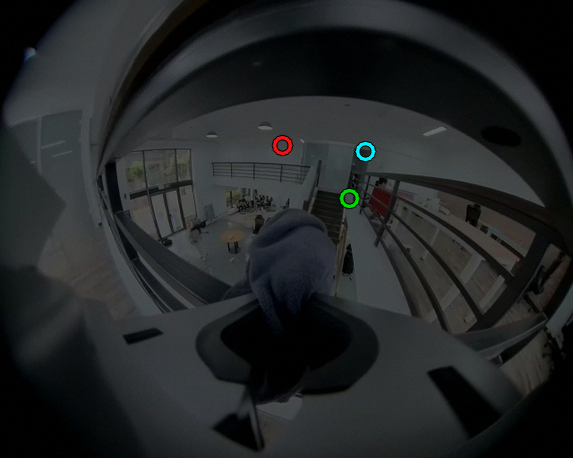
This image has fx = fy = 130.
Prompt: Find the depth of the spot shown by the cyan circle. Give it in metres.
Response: About 6.06 m.

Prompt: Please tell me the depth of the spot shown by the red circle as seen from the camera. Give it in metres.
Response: The depth is 5.91 m.

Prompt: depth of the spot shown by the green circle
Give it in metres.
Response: I'd estimate 4.49 m.

